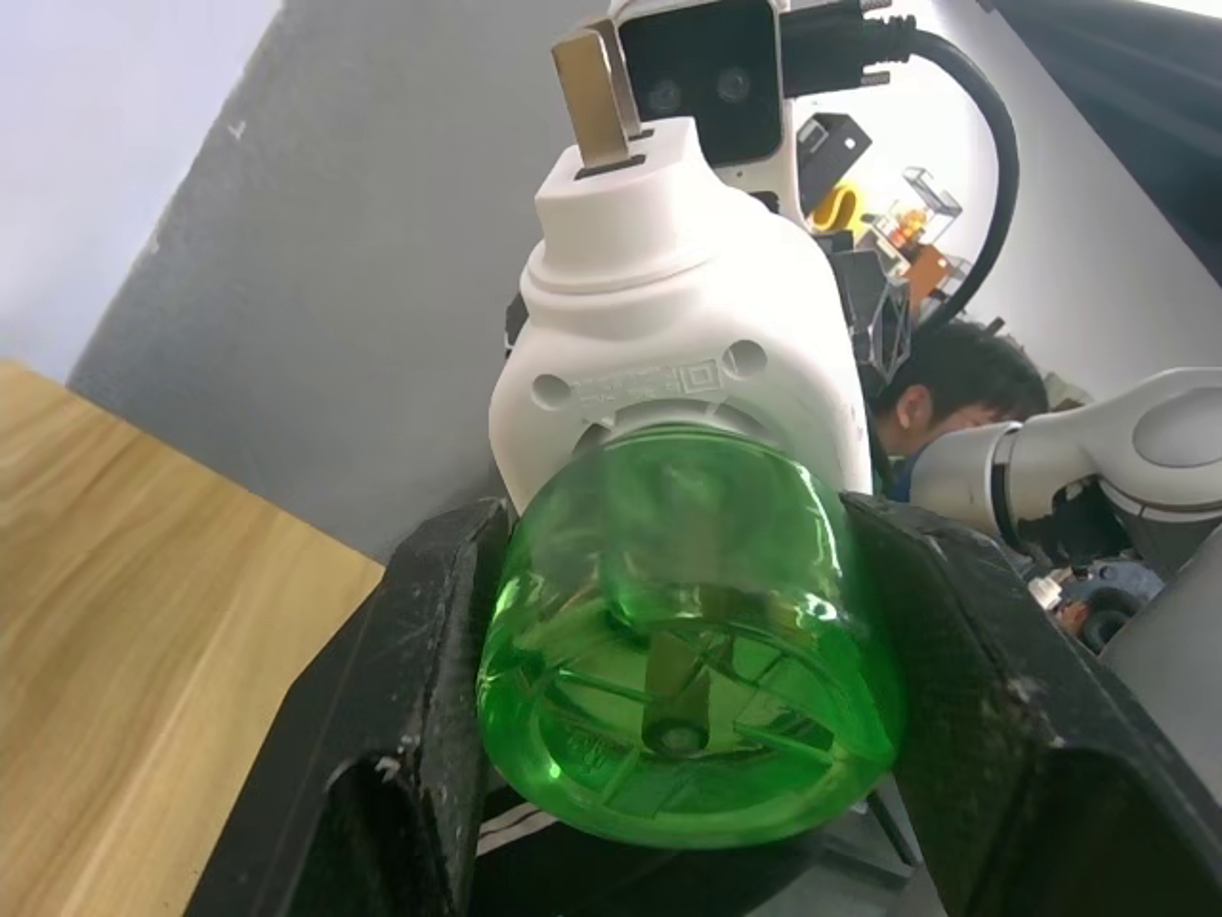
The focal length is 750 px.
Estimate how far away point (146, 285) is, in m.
0.63
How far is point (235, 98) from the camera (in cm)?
58.0
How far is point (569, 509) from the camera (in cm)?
8.5
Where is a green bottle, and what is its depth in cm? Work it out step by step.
Position in the image: (690, 686)
Endpoints: (613, 441), (729, 845)
Size in pixels = √((729 − 613)² + (845 − 441)²) = 420 px
Actual size ≈ 4.7 cm
Depth = focal length × actual size ÷ size in pixels = 750 × 4.7 ÷ 420 = 8.4 cm
